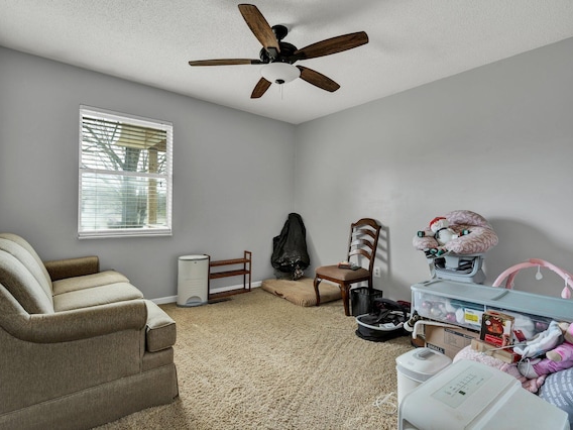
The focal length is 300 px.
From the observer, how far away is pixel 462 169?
299 centimetres

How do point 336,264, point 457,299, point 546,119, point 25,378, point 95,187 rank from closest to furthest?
point 25,378, point 457,299, point 546,119, point 95,187, point 336,264

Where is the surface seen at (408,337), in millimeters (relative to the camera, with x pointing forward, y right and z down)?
(2737, 1119, 1129)

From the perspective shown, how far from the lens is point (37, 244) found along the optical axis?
291cm

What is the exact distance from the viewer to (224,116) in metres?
4.14

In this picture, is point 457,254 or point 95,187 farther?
point 95,187

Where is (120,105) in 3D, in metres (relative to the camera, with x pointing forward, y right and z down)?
(3.33, -1.85, -1.22)

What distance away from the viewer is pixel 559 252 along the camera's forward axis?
242 centimetres

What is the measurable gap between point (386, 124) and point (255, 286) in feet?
9.36

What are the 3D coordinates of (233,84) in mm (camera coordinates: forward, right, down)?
(3381, -601, -1480)

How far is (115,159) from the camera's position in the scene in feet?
11.0

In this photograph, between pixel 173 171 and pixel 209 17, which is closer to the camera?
pixel 209 17

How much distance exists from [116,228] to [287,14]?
9.04 ft

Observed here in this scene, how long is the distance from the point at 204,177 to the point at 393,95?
8.51ft

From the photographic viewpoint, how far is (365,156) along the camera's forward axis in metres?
3.89

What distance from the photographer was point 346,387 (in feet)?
6.53

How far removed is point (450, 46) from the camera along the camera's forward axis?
255cm

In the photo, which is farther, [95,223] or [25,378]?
[95,223]

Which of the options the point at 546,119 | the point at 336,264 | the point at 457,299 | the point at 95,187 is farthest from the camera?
the point at 336,264

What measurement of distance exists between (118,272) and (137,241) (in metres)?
0.38

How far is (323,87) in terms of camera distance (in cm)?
269

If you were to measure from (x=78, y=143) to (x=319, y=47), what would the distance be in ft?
8.61

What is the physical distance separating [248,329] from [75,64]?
10.4 ft
